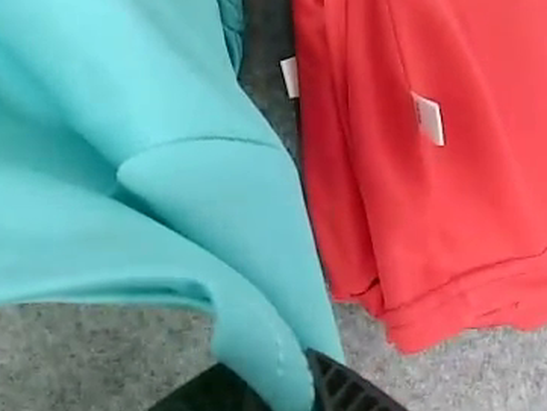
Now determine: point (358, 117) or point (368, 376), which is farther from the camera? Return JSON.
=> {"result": "point (368, 376)"}
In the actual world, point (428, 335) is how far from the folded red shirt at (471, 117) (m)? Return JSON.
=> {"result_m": 0.079}
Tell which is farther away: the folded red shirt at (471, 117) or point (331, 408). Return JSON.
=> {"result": "folded red shirt at (471, 117)"}
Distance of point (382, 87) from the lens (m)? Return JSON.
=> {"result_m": 0.226}
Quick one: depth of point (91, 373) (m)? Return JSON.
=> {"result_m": 0.266}
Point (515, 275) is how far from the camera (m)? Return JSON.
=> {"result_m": 0.258}
